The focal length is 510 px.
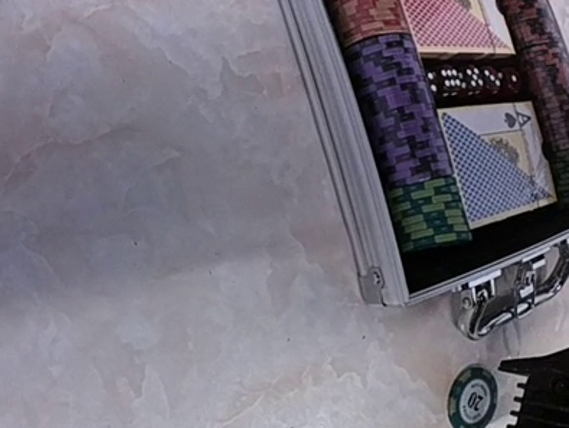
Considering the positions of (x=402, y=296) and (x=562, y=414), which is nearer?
(x=562, y=414)

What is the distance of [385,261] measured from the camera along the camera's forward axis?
0.222 m

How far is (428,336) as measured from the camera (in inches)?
10.25

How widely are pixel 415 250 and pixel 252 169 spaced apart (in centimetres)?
8.2

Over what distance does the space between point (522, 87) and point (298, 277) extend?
0.638ft

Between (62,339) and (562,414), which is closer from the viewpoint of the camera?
(562,414)

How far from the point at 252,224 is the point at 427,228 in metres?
0.077

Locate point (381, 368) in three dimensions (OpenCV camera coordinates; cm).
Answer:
(4.9, 7.7, 24.5)

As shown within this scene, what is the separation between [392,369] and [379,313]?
30 mm

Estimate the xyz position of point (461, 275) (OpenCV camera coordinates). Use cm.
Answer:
(8.5, 2.9, 23.4)

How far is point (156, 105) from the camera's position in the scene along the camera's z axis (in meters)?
0.216

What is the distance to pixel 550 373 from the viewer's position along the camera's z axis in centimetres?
15.3

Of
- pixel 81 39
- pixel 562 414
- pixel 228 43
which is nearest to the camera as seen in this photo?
pixel 562 414

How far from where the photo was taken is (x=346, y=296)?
0.794ft

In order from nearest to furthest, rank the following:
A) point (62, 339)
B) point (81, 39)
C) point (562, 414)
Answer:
point (562, 414) < point (62, 339) < point (81, 39)

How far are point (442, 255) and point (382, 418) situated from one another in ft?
0.287

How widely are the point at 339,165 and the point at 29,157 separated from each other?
13.9 cm

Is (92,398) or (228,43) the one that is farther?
(228,43)

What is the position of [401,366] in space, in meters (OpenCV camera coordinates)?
(0.061, 0.078, 0.250)

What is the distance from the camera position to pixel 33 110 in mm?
193

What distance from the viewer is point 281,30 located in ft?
0.819

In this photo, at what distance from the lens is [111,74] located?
0.688 ft

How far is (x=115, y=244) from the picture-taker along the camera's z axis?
0.200 metres
